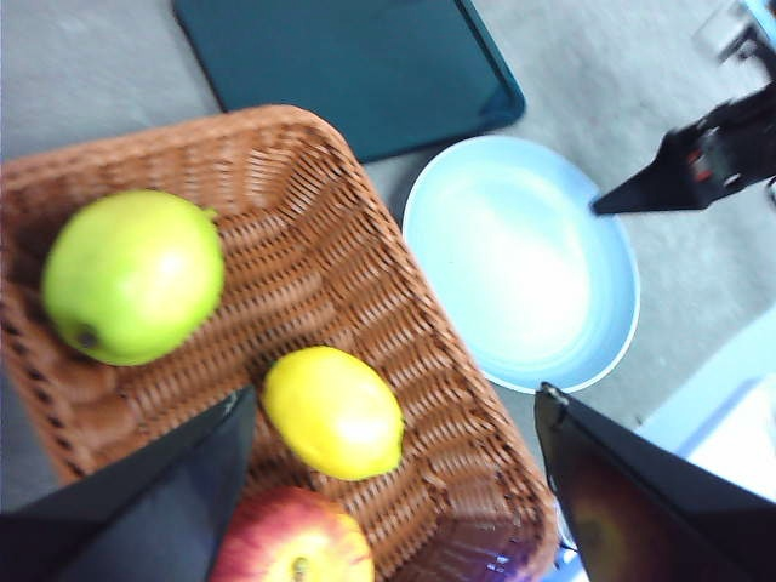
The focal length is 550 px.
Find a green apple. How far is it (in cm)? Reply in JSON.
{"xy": [133, 272], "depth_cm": 23.3}
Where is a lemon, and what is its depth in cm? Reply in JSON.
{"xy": [327, 403], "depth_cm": 26.7}
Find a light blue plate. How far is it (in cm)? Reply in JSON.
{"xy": [531, 273], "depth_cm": 44.4}
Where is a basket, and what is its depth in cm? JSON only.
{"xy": [321, 269], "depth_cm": 34.9}
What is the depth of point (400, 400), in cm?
33.4
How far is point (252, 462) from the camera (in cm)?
29.8
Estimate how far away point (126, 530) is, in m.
0.079
